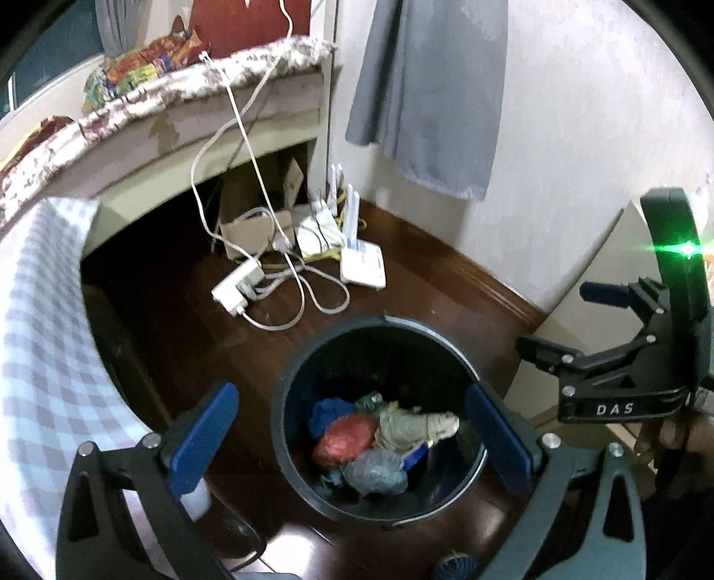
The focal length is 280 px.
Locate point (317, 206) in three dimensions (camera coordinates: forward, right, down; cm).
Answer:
(84.4, -10.3, -31.7)

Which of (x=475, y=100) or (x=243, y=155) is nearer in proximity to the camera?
(x=475, y=100)

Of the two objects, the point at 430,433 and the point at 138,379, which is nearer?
the point at 430,433

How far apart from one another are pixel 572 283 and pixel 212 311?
873 millimetres

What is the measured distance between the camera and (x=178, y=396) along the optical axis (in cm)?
47.5

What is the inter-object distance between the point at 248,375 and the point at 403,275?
465 mm

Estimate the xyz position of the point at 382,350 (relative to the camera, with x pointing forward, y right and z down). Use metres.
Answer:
(0.387, 0.049, 0.065)

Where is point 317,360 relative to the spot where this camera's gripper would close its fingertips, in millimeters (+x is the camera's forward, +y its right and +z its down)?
(196, -38, 33)

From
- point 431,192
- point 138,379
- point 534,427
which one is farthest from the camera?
point 431,192

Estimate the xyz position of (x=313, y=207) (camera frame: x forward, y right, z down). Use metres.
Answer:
(0.840, -0.112, -0.313)

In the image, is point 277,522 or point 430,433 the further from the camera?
point 277,522

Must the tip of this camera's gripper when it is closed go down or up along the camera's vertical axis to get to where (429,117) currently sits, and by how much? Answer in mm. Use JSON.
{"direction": "up", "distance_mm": 327}

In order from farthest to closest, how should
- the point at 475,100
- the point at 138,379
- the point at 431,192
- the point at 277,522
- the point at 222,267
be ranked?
the point at 222,267, the point at 431,192, the point at 138,379, the point at 277,522, the point at 475,100

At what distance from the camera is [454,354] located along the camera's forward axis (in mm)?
312

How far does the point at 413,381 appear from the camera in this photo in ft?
1.391

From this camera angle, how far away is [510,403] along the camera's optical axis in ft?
1.514

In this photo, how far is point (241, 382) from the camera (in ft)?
1.690

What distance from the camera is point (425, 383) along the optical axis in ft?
1.315

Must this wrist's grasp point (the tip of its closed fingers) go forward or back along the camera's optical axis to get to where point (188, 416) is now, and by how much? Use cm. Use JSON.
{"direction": "back", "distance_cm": 5.1}

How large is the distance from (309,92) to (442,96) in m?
0.414

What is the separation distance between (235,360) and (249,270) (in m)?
0.214

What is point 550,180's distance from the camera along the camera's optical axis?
0.399m

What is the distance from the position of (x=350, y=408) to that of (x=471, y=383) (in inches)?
7.62

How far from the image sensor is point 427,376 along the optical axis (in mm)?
388

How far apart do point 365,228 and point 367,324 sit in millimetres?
563

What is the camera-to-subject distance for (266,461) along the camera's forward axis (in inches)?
16.77

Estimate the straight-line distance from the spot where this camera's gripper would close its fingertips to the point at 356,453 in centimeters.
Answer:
26.8
